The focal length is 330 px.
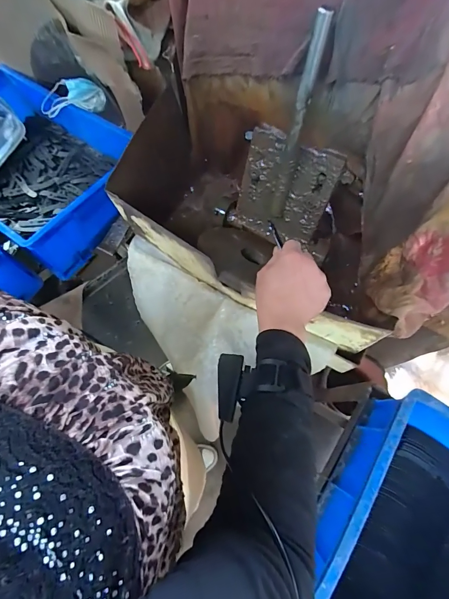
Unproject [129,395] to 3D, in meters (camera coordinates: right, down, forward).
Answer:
(-0.066, 0.066, 0.227)

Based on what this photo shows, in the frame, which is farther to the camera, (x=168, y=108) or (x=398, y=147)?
(x=168, y=108)

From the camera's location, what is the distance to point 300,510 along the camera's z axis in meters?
0.245

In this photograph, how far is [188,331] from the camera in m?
0.583

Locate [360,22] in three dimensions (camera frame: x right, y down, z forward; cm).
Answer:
(15.2, -31.0, 36.9)

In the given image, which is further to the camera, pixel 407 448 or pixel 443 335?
pixel 443 335

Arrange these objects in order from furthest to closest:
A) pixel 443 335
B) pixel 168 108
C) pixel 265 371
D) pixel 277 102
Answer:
pixel 443 335 > pixel 168 108 > pixel 277 102 > pixel 265 371

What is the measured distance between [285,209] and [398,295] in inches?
9.62

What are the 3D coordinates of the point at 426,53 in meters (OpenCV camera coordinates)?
(0.219, -0.266, 0.357)

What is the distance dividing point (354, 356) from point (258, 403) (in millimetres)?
271

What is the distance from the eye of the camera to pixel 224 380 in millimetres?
354

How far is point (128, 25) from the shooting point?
483mm

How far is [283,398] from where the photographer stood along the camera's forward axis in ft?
1.001

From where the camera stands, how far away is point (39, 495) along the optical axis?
16.2cm

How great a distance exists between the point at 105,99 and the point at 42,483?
0.716 meters

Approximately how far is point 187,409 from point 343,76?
111.2cm

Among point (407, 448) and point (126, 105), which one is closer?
point (407, 448)

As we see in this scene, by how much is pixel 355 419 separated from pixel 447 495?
0.173m

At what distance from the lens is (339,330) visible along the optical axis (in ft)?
1.499

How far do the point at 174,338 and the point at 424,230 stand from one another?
0.423m

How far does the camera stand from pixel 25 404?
184mm

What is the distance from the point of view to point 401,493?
0.535 meters

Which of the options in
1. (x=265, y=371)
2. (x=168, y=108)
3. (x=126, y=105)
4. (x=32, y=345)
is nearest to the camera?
(x=32, y=345)
